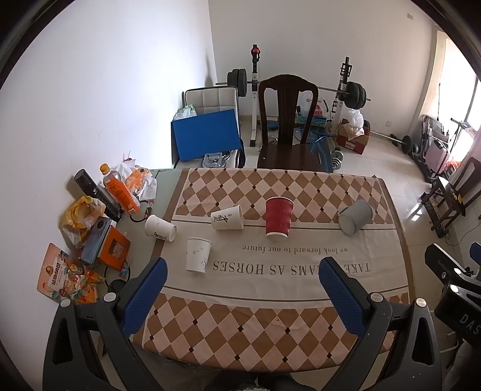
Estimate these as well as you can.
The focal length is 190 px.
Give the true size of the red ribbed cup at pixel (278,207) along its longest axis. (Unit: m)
0.133m

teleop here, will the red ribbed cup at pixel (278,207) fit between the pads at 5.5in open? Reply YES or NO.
YES

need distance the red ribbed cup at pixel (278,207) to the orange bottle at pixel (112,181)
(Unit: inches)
20.5in

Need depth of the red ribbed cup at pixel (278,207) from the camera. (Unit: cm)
52.0cm

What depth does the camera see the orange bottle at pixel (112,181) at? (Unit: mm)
482mm

